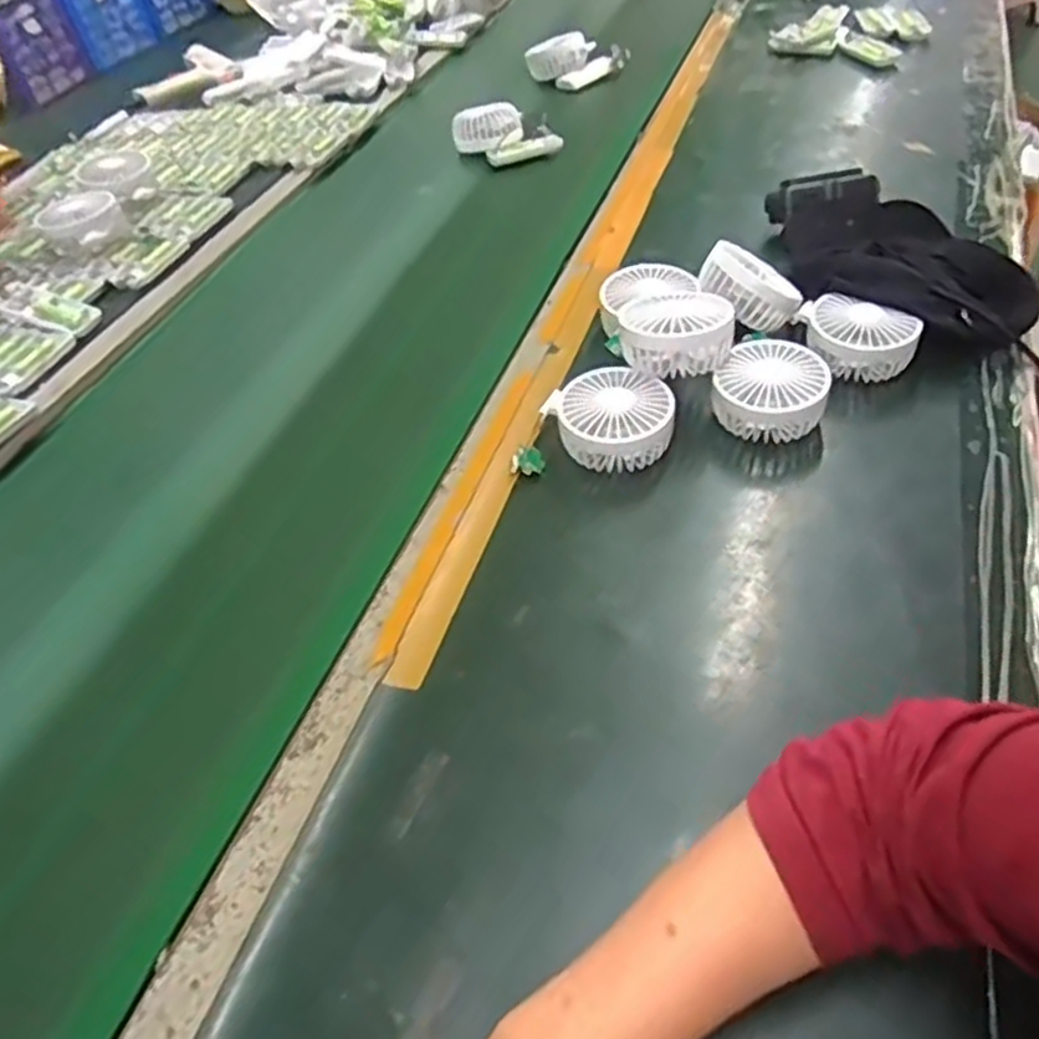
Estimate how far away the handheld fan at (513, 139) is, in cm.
105.2
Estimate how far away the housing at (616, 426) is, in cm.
64.4
